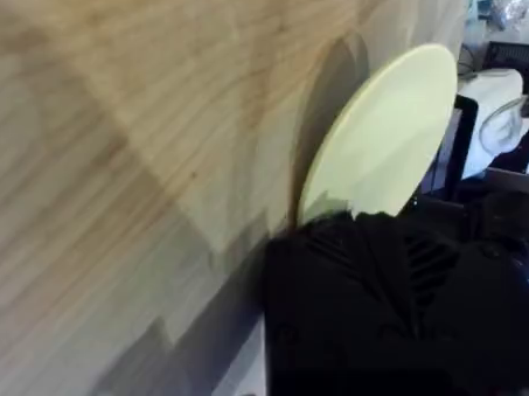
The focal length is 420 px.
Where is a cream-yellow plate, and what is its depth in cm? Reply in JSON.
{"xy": [381, 143], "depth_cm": 19.0}
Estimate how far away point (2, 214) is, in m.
0.064
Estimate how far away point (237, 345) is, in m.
0.161
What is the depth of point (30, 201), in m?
0.068
